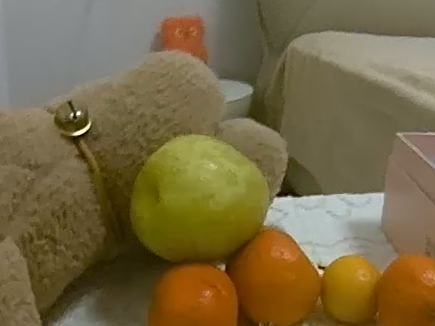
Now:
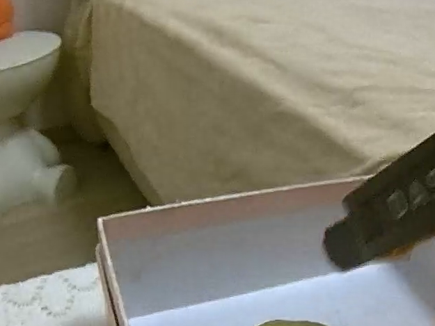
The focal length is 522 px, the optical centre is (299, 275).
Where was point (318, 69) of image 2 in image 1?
out of view
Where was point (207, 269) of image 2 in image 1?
out of view
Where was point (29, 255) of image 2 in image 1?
hidden
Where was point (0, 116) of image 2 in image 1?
hidden
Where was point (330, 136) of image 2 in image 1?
out of view
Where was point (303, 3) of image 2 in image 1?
out of view
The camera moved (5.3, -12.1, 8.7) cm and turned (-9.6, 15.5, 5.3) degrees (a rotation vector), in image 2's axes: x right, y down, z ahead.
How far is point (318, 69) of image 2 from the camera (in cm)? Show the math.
In image 1: out of view, so can't triangulate
Depth ≈ 55.2 cm
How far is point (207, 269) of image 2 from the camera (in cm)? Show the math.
In image 1: out of view, so can't triangulate
Depth ≈ 25.9 cm
